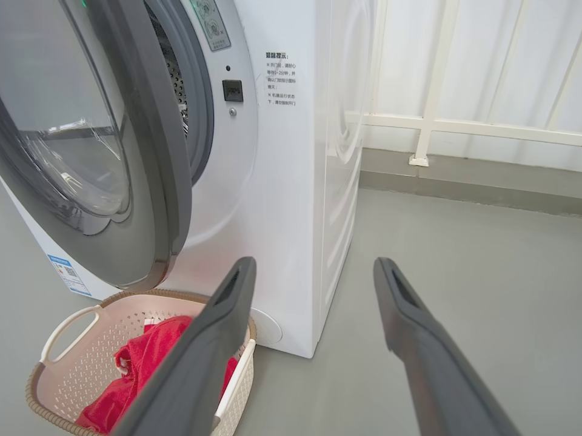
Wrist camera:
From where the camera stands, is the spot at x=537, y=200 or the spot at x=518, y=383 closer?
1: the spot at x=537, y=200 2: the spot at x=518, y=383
2
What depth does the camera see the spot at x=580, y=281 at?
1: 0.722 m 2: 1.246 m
1
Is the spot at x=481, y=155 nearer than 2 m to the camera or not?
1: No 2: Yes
2
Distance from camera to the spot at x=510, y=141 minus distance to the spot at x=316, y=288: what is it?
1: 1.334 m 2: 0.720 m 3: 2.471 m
2
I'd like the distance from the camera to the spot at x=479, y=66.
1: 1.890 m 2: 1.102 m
2
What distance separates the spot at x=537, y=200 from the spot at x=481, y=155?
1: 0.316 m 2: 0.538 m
1
